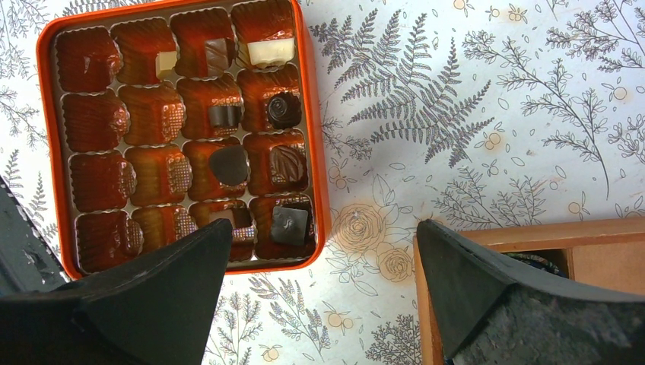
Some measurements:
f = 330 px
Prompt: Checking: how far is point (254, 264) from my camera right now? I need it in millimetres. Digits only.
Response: 220

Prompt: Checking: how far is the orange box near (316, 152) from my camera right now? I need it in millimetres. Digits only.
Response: 214

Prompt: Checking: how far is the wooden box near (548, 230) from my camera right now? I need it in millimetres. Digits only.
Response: 225

